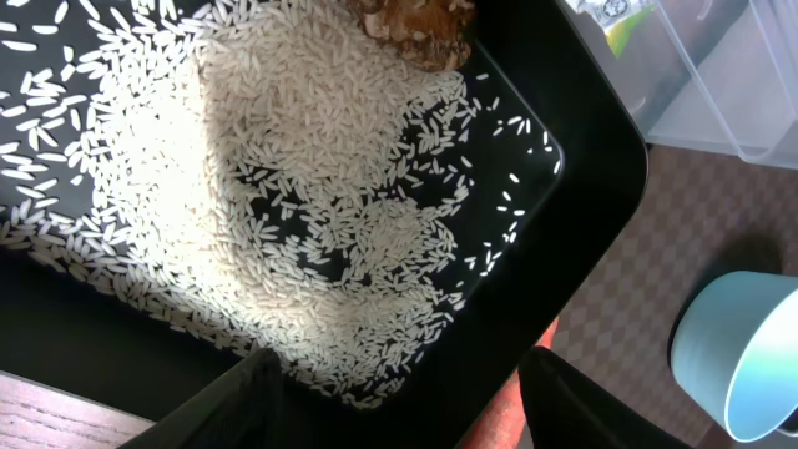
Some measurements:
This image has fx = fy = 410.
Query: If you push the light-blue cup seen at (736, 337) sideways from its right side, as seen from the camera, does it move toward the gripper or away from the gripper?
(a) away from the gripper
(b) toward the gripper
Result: (b) toward the gripper
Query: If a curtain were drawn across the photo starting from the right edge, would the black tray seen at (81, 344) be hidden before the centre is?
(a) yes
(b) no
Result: (b) no
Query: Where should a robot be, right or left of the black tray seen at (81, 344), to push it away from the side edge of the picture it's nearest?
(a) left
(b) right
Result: (a) left
